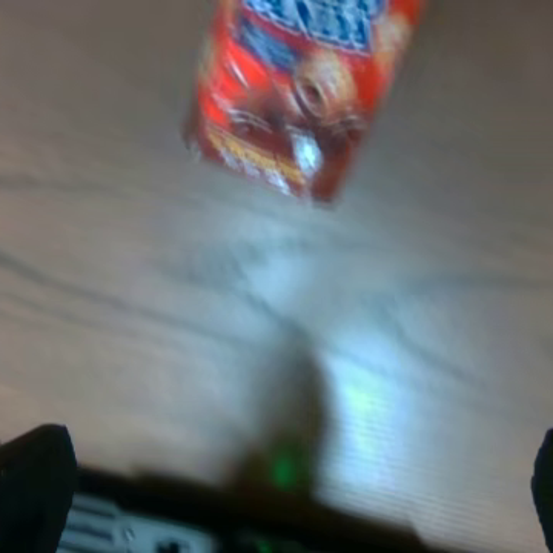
On the wrist cam picture, the packet @ x=301, y=56 is away from where the fingers aim, vertically, by 6.4 cm up.
Compared with the fingertips, the packet @ x=301, y=56 sits off to the side by 0.1 cm right.
